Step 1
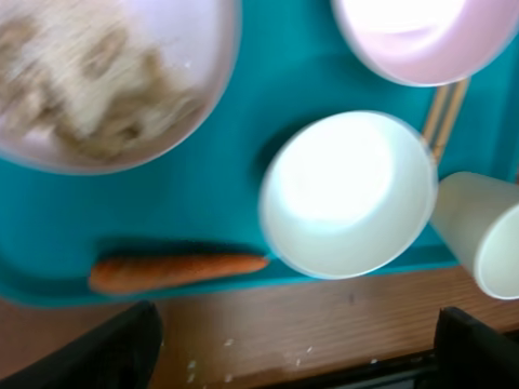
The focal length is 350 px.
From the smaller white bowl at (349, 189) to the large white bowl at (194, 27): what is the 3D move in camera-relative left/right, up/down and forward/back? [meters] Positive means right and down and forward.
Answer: -0.104, -0.098, -0.062
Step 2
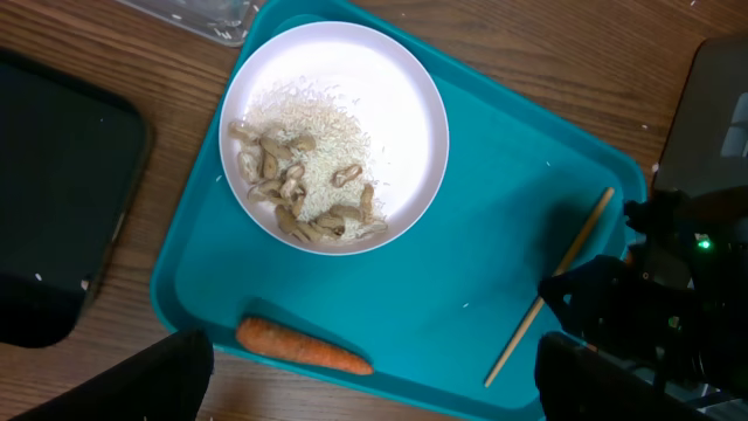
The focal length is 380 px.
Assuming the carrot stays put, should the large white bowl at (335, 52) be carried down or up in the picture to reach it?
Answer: down
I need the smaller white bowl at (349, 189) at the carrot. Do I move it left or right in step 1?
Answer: left
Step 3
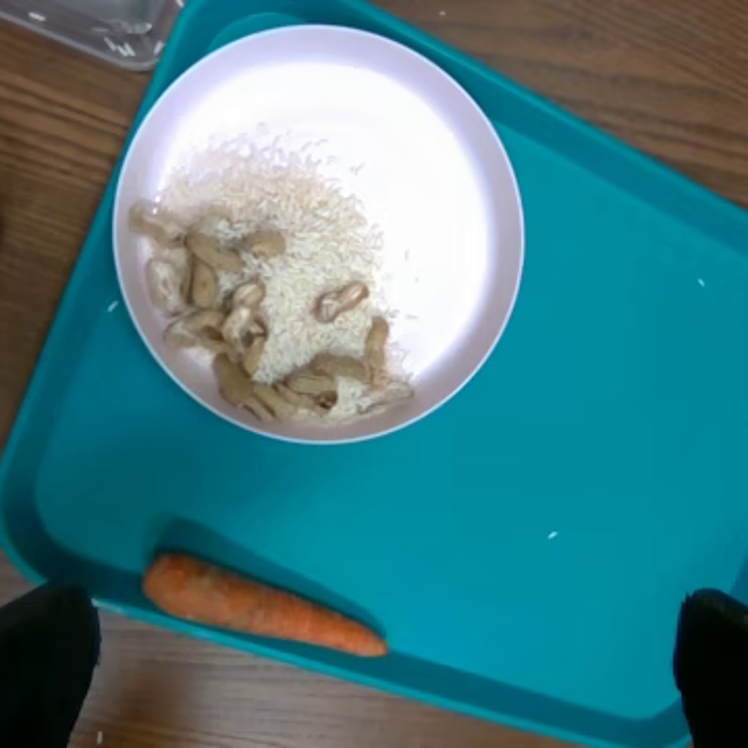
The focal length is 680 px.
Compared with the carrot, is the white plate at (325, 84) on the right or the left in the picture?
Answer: right
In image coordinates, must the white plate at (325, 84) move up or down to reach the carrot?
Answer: down
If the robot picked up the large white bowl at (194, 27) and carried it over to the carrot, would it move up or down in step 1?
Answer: down
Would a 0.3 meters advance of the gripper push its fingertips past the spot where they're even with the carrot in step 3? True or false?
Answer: true
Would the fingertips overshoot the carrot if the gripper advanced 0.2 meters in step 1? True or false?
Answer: true
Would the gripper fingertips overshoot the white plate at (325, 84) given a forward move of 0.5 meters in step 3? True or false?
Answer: true
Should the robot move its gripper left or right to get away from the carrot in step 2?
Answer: right
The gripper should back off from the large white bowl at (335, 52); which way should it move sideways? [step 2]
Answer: right
